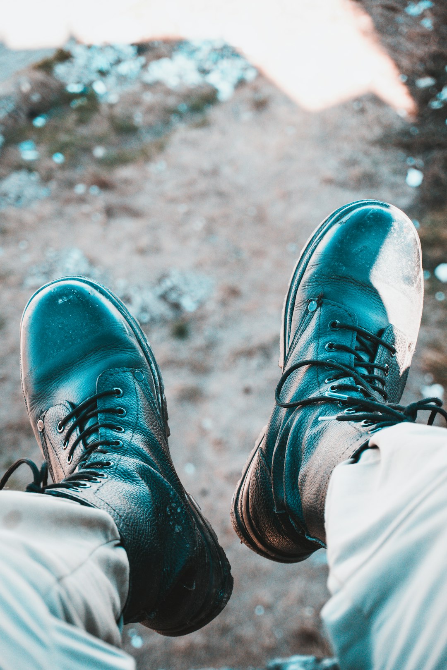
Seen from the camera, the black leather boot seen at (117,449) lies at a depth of 394 mm.
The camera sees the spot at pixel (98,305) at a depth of 479 mm.
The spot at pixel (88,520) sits 290 mm from the camera.
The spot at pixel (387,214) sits 484 mm from the camera.
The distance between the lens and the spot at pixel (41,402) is 467 mm.
